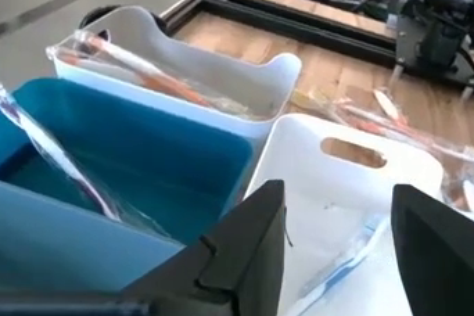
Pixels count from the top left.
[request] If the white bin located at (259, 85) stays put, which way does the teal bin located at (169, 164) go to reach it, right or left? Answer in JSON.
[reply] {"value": "right"}
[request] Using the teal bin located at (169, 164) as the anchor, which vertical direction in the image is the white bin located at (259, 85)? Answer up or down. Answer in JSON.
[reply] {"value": "up"}
